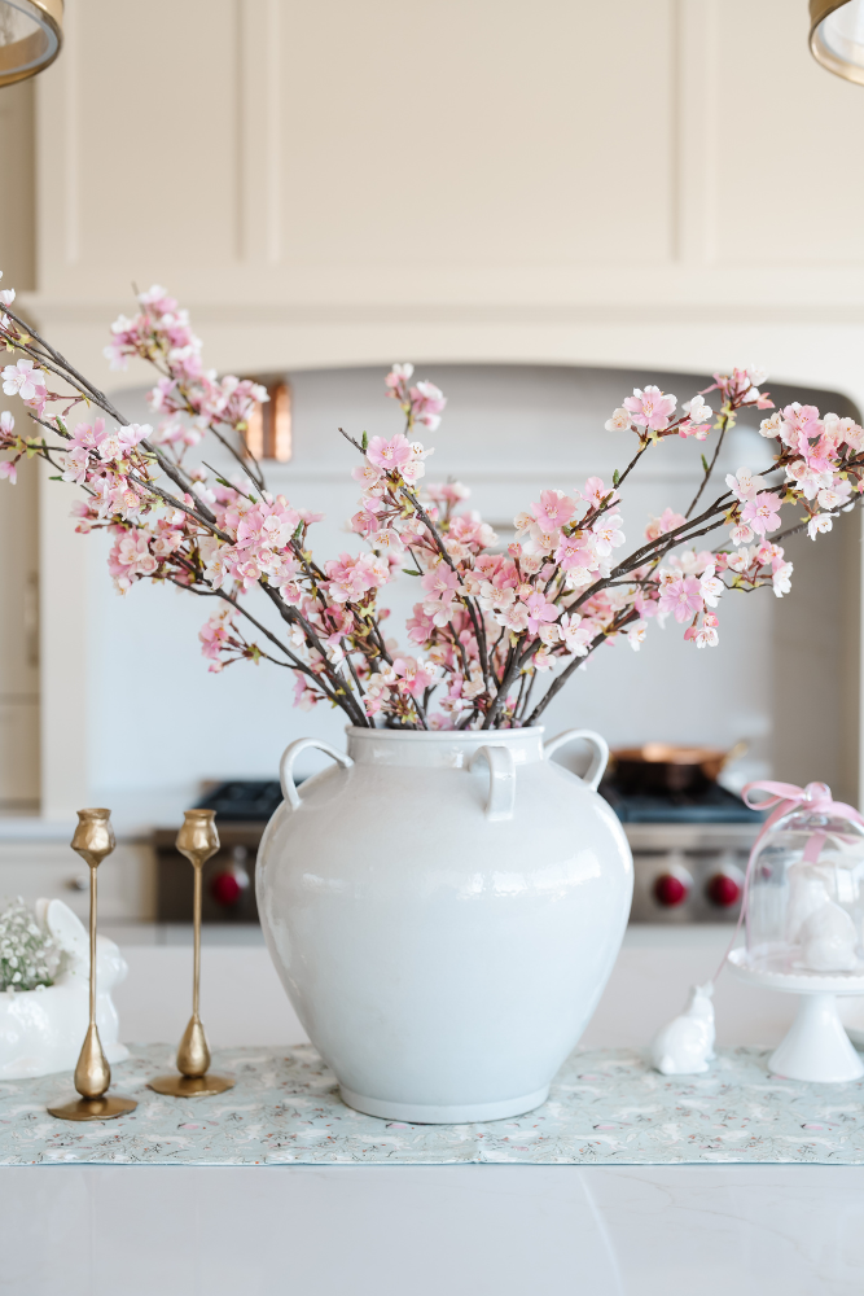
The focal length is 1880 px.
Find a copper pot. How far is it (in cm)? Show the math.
Position in the image: (667, 767)
Edges: (610, 773), (741, 753)
Apparent size = √((741 - 610)² + (773 - 753)²) = 133 px
Physical size ≈ 23.8 cm
Distance from the camera = focal length × physical size / apparent size = 1880 × 23.8 / 133 = 336.4 cm
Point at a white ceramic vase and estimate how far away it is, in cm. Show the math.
Position in the image: (443, 914)
Edges: (435, 1120), (451, 735)
Apparent size = √((451 - 435)² + (1120 - 735)²) = 385 px
Physical size ≈ 29.7 cm
Distance from the camera = focal length × physical size / apparent size = 1880 × 29.7 / 385 = 145.0 cm
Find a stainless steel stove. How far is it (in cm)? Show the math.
Position in the image: (653, 828)
Edges: (161, 859), (746, 854)
Apparent size = √((746 - 161)² + (859 - 854)²) = 585 px
Physical size ≈ 96.3 cm
Distance from the camera = focal length × physical size / apparent size = 1880 × 96.3 / 585 = 309.5 cm
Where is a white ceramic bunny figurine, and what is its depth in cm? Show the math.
Position in the image: (687, 1037)
Edges: (670, 1075), (711, 984)
Apparent size = √((711 - 670)² + (1075 - 984)²) = 100 px
Physical size ≈ 8.5 cm
Distance from the camera = focal length × physical size / apparent size = 1880 × 8.5 / 100 = 159.8 cm
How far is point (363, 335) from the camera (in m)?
3.290
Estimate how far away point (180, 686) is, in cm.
372.1
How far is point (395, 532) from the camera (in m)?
1.438
